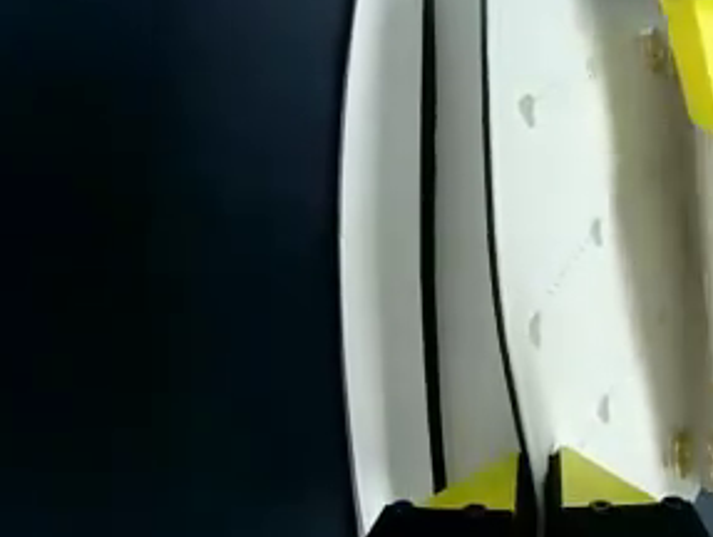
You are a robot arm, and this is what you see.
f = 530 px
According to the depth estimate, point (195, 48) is 129 mm from the camera.
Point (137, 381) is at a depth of 118 mm.
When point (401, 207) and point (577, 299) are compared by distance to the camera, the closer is point (577, 299).
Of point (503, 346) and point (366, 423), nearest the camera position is point (503, 346).
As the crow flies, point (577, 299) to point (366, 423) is 66 mm.
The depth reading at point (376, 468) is 140 mm.
